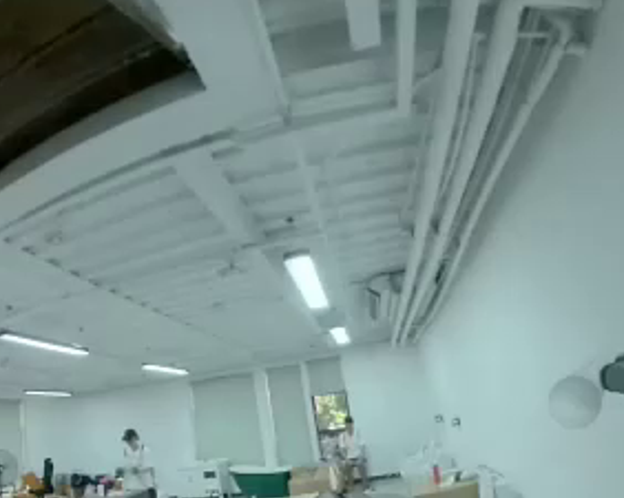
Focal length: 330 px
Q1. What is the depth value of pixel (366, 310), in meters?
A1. 4.486 m.

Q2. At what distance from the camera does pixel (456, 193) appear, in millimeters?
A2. 1790 mm.

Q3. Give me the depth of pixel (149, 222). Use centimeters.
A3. 225.9 cm.

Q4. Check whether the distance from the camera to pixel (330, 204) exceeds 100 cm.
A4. Yep.

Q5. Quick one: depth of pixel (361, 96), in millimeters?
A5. 1546 mm.

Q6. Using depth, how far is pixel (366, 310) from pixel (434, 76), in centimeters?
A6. 356.1 cm.

